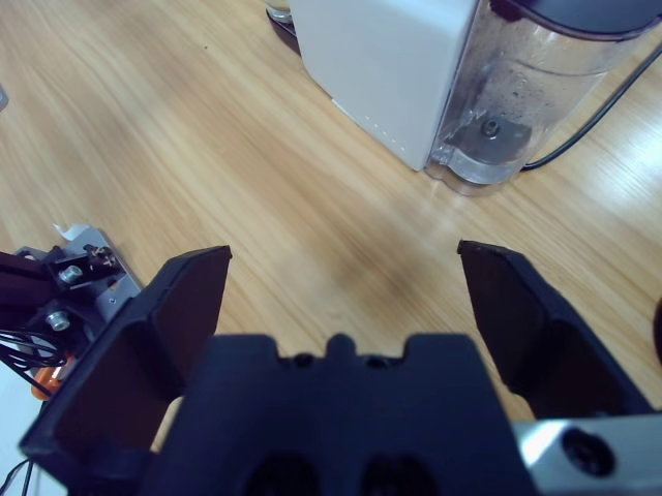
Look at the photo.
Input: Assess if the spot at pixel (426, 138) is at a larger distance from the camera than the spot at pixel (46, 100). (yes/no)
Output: no
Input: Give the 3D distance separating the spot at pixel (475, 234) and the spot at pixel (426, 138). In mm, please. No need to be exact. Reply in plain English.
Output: Estimated: 96 millimeters.
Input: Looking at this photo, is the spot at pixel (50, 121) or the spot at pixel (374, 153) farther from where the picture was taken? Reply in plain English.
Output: The more distant is the spot at pixel (50, 121).
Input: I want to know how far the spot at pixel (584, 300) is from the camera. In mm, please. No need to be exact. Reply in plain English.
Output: 257 millimeters.
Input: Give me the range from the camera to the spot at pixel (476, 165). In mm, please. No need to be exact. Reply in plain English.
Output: Depth: 249 millimeters.
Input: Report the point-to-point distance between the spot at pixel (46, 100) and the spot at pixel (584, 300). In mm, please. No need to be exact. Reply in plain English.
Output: Best guess: 631 millimeters.
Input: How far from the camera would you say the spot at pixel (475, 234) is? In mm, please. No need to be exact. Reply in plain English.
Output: Depth: 279 millimeters.
